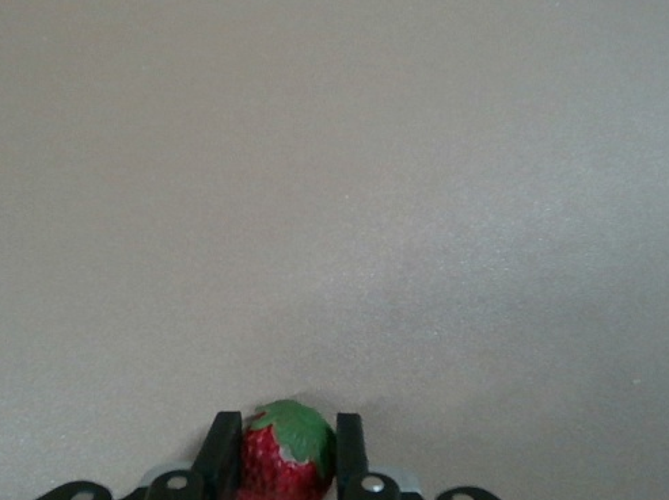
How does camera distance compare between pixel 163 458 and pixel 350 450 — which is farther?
pixel 163 458

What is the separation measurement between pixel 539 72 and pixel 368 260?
113 mm

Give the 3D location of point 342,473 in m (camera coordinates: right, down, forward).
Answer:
(0.002, 0.054, 0.125)

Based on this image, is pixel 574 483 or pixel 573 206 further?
pixel 573 206

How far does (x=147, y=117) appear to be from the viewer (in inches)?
7.60

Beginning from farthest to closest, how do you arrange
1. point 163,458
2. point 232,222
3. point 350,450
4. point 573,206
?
point 573,206 → point 232,222 → point 163,458 → point 350,450

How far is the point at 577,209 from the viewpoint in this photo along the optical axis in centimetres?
20.6

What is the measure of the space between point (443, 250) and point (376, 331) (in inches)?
1.56

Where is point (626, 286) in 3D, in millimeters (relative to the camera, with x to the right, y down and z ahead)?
(110, 14, 199)

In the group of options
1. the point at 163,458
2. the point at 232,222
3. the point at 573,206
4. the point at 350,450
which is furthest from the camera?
the point at 573,206

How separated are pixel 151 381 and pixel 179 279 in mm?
35

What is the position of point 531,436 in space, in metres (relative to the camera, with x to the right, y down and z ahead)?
(0.067, 0.064, 0.178)

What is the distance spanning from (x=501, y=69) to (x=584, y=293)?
9.7cm

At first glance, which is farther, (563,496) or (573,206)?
(573,206)

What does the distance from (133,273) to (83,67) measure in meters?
0.084

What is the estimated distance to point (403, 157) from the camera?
0.664 ft

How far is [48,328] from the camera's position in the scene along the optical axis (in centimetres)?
16.7

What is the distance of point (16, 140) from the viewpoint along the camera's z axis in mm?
184

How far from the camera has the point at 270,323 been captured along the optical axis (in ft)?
0.581

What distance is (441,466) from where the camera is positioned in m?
0.171

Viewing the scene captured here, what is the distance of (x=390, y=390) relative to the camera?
0.176m

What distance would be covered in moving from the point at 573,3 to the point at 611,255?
0.116 metres

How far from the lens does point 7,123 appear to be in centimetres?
18.5
